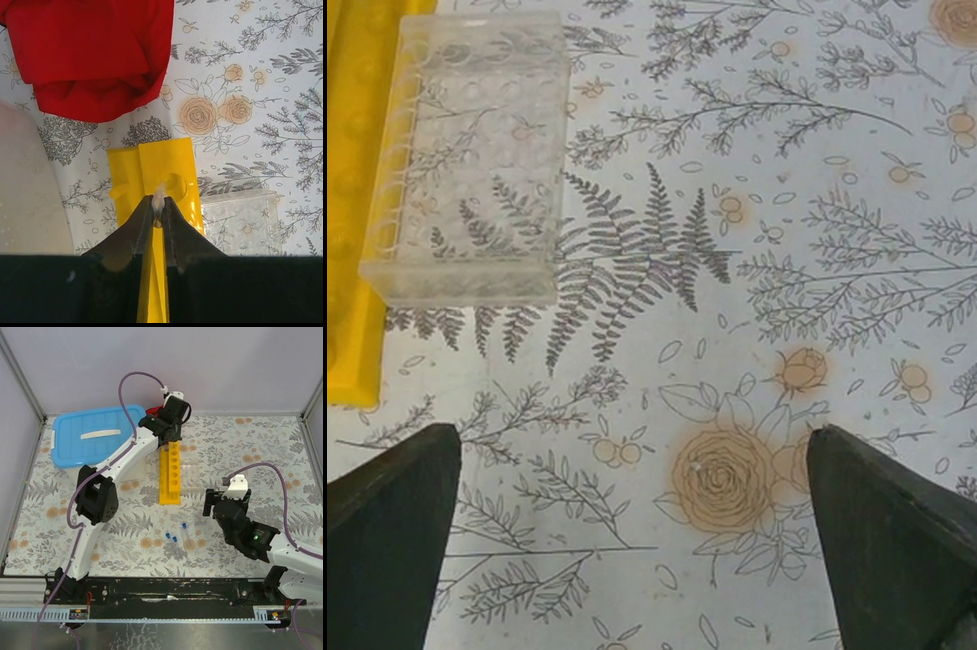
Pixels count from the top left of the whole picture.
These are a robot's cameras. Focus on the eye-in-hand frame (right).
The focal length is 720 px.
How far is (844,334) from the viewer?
0.30 meters

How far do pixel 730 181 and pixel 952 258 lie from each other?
10.4 cm

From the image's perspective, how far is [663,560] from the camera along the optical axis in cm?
27.1

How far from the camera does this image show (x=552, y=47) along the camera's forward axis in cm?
35.7

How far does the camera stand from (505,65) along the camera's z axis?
356 millimetres

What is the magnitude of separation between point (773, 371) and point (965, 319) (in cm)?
8.5

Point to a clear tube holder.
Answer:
(474,159)

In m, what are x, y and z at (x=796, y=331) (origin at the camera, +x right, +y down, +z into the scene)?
(0.061, 0.003, 0.306)

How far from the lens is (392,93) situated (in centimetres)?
32.7

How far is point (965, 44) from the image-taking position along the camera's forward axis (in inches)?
14.28

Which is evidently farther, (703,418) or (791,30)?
(791,30)

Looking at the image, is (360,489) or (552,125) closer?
(360,489)

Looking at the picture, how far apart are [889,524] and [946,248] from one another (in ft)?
0.80

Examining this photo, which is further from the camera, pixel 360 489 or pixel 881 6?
pixel 881 6

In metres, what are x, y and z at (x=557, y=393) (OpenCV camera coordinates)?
(-0.040, 0.029, 0.299)

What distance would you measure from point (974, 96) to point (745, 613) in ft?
0.86

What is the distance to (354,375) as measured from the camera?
0.947 feet

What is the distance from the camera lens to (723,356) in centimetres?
30.3
